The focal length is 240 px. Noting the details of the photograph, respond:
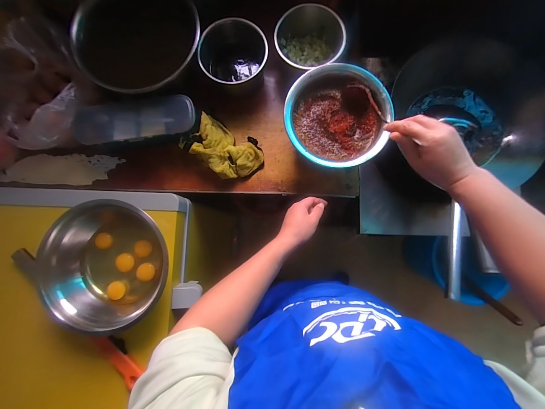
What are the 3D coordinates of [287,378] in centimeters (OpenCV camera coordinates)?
(1.3, 14.9, 20.1)

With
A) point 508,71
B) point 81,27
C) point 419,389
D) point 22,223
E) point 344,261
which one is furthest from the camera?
point 344,261

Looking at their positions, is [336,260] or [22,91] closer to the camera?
[22,91]

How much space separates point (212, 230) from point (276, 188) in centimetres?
44.1

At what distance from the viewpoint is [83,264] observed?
48.2 cm

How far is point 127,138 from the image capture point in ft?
1.648

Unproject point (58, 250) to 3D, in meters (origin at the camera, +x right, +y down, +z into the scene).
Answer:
(-0.415, 0.089, 0.457)

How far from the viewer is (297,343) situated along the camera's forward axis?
0.755 ft

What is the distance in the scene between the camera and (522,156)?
57.4 cm

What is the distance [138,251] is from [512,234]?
608mm

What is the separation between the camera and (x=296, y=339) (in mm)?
236

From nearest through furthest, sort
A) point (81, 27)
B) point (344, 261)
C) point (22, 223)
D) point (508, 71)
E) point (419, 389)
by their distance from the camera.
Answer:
point (419, 389), point (81, 27), point (508, 71), point (22, 223), point (344, 261)

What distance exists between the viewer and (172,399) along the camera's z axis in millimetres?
217

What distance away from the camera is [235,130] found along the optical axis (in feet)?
1.896

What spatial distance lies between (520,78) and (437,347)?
0.704 m

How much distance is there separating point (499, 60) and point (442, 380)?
0.776m

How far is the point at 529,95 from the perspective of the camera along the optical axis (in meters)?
0.559

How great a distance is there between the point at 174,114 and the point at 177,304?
1.346 ft

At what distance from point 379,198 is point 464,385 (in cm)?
56.4

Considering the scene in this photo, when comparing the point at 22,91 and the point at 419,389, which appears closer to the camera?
the point at 419,389

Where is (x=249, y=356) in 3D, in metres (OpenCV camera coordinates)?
(-0.023, 0.152, 0.236)

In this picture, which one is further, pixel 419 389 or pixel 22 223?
pixel 22 223

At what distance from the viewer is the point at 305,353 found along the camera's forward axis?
8.55 inches
